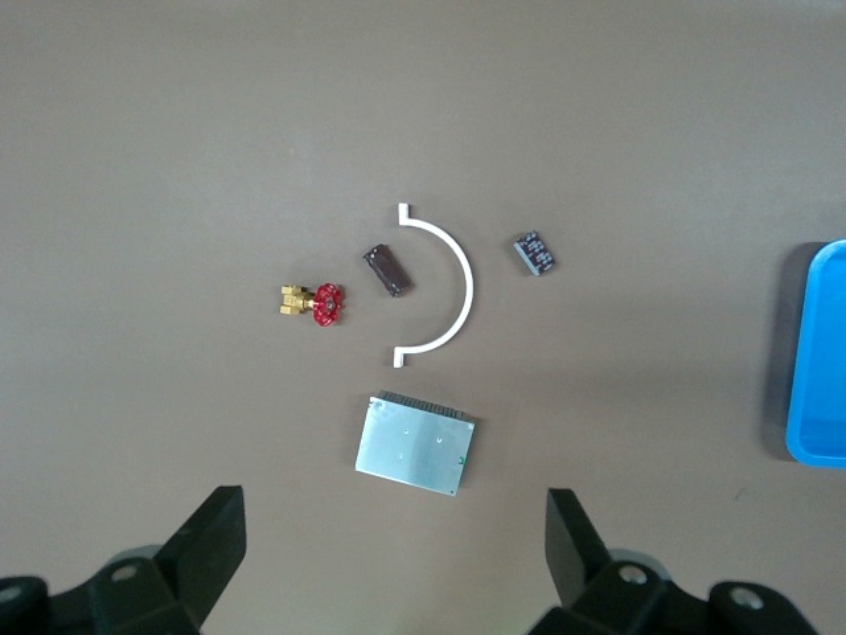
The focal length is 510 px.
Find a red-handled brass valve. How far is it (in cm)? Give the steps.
Position in the image: (327, 300)
Edge pixels: (282, 304), (341, 304)
Span in the image = 341 − 282 = 59 px
Physical span ≈ 7.3 cm
Distance from the camera = focal length × physical span / span in the image = 510 × 7.3 / 59 = 63.1 cm
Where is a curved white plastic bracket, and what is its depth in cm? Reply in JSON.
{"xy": [406, 221], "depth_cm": 61.8}
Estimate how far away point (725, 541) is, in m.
0.650
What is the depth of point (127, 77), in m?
0.631
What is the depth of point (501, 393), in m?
0.647
